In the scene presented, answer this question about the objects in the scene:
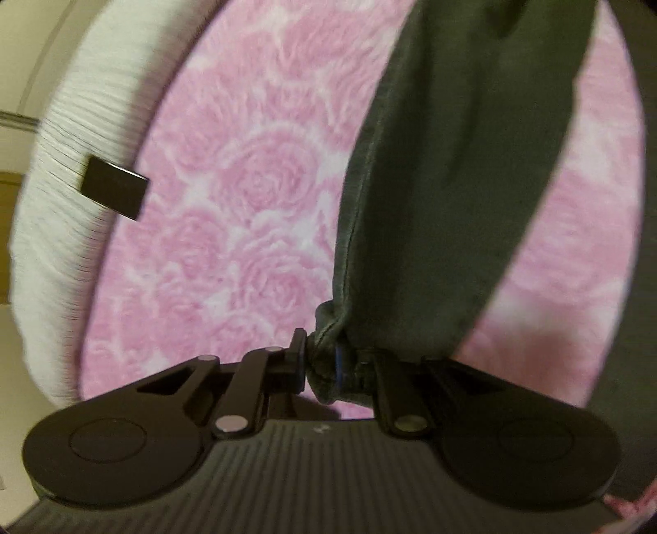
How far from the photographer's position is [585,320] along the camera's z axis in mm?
176

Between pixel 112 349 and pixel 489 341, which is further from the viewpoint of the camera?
pixel 112 349

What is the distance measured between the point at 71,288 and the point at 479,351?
0.59m

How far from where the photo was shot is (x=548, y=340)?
19.0 centimetres

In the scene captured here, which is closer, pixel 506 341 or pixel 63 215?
pixel 506 341

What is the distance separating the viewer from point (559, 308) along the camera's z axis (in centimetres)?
18.8

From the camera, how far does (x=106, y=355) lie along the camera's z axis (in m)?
0.42

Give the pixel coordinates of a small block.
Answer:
(115, 193)

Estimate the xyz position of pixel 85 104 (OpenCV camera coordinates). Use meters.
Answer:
(-0.422, -0.278, 0.359)

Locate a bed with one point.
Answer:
[61,173]

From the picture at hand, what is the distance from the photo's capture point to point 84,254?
15.36 inches

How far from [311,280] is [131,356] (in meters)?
0.36

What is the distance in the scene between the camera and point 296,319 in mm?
285

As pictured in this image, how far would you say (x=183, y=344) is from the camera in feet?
1.17

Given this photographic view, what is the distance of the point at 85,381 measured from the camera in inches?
16.25

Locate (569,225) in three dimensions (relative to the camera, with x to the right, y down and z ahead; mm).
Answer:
(196, -30, 187)

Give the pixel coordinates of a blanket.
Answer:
(255, 197)

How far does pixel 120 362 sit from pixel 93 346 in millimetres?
73

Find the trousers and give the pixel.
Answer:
[452, 185]

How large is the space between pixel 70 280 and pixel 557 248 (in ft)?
2.14
